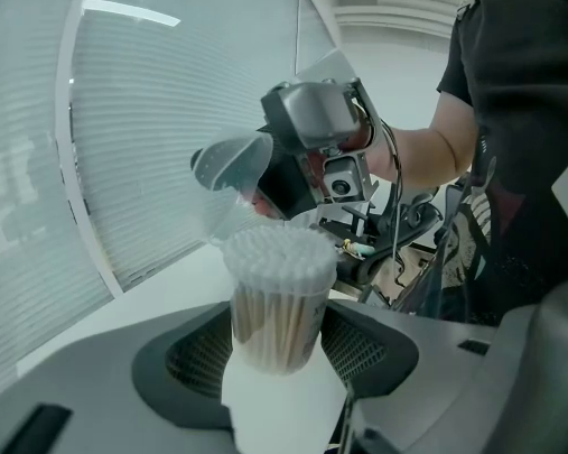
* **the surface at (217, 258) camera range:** 21.8 inches
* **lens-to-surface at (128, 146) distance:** 11.9 inches
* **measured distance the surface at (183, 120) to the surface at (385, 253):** 42.6 inches
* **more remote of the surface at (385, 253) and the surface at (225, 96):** the surface at (385, 253)
